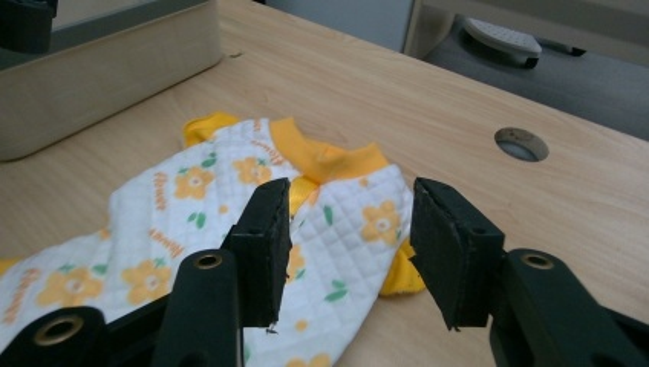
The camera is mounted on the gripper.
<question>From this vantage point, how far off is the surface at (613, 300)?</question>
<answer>21.5 centimeters</answer>
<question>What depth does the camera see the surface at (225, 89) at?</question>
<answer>35.8 centimeters</answer>
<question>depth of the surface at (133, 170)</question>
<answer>27.4 centimeters</answer>
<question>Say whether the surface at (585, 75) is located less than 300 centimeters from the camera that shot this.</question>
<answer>yep</answer>
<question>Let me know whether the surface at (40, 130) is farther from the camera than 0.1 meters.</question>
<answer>yep</answer>
